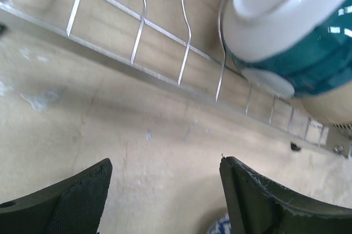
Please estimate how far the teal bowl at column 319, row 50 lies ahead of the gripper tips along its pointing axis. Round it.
0.04 metres
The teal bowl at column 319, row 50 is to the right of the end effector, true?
Yes
